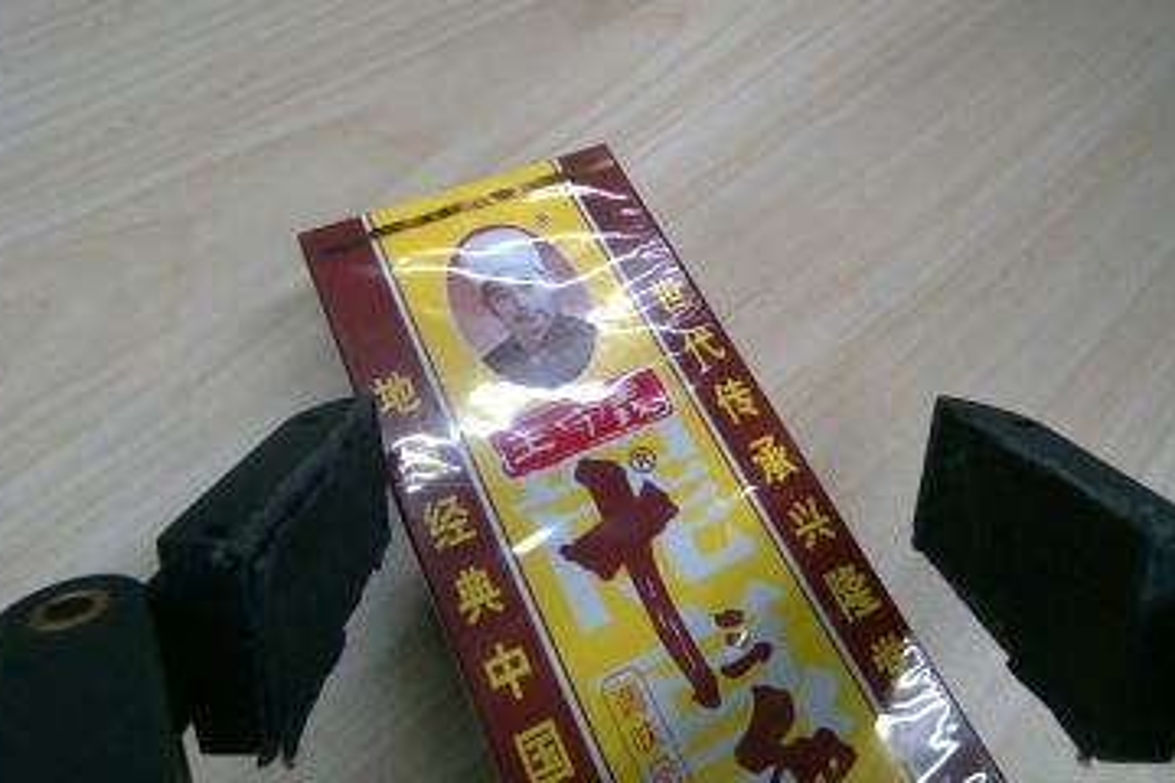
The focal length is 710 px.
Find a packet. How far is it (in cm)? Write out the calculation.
Position in the image: (680, 634)
Edges: (448, 633), (781, 426)
Size in pixels = √((781 − 448)² + (633 − 426)²) = 392 px
Physical size ≈ 5.8 cm
Distance = focal length × physical size ÷ size in pixels = 710 × 5.8 ÷ 392 = 10.5 cm
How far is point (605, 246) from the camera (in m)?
0.124
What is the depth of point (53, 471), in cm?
12.3
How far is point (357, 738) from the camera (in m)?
0.110
